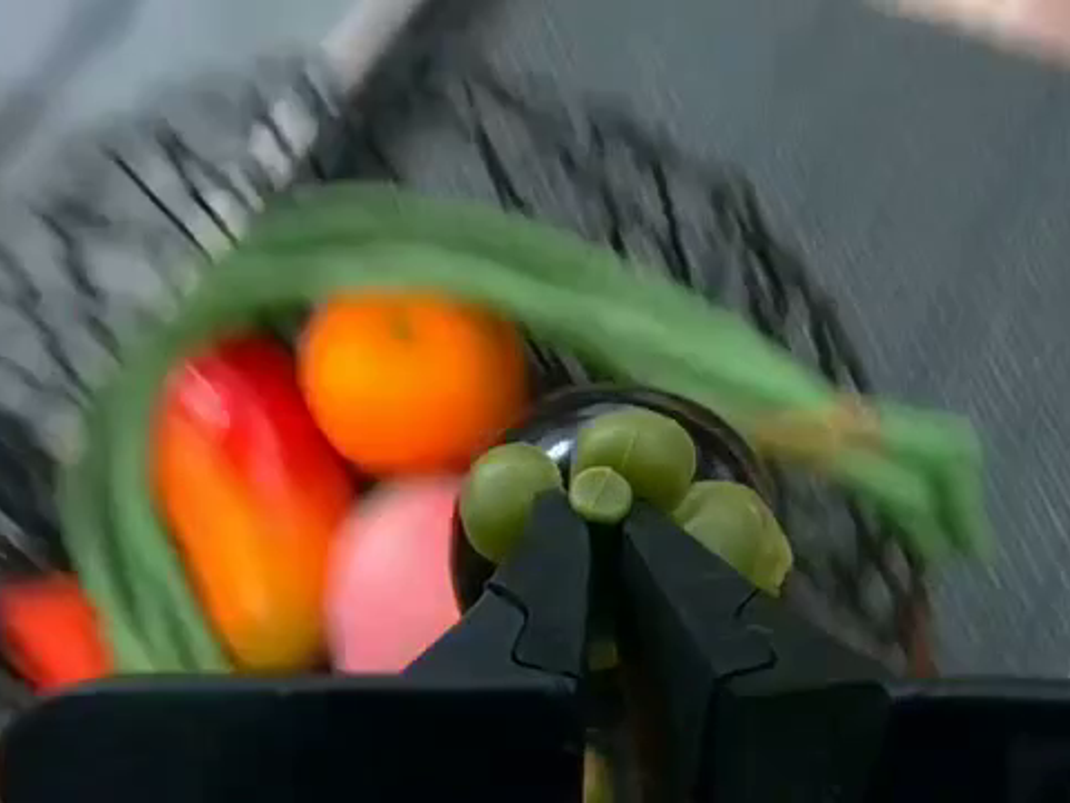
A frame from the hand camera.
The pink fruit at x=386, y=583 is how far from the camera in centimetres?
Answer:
about 21.7 cm
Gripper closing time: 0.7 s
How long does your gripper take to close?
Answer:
My gripper takes 0.7 seconds to close.
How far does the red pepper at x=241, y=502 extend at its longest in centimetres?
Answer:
about 11.2 cm
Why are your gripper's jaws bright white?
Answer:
They aren't white; they're black.
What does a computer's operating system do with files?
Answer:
It organizes them in storage and lets programs open, save and delete them.
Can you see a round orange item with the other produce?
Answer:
Yes, there is a round orange item among the produce.
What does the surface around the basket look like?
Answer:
It is a dark grey surface, blurred in this view.
